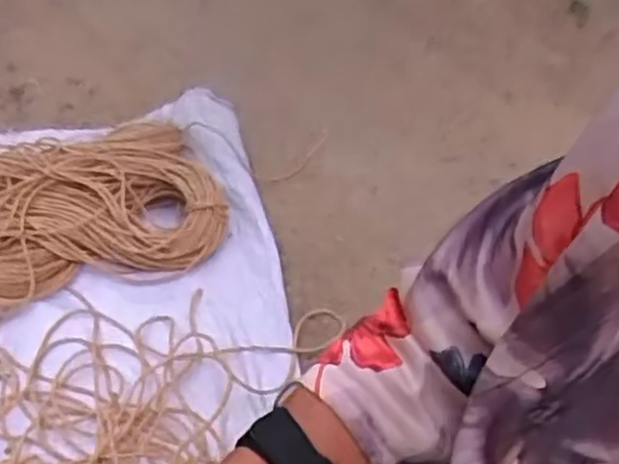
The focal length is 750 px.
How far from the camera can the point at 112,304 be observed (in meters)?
1.109

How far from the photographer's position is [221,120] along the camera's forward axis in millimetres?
1361

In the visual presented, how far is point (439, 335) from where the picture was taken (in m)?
0.386

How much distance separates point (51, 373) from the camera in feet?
3.306

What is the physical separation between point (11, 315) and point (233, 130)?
1.703 ft

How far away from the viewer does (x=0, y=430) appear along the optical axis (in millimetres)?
946

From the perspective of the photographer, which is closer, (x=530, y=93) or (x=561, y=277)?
(x=561, y=277)

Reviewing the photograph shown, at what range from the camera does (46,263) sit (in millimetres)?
1120

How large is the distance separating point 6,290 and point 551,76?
1112 mm

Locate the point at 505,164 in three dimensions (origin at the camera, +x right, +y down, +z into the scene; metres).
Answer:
(0.352, -0.122, 1.409)

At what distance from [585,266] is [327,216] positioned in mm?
983

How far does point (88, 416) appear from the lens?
96.7cm

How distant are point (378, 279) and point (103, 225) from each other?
43.7cm

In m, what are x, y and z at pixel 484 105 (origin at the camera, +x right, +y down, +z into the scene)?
(0.334, -0.243, 1.495)

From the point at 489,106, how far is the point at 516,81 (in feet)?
0.281

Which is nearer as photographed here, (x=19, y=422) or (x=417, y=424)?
(x=417, y=424)

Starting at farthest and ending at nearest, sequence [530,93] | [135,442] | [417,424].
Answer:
[530,93], [135,442], [417,424]

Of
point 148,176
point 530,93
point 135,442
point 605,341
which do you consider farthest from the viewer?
point 530,93

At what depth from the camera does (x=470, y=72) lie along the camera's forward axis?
5.004 feet

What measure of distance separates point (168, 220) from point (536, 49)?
2.745 ft

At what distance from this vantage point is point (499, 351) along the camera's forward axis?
33.0 centimetres

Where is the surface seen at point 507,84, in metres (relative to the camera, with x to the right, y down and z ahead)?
(0.385, -0.287, 1.529)

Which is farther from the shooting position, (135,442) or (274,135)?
(274,135)
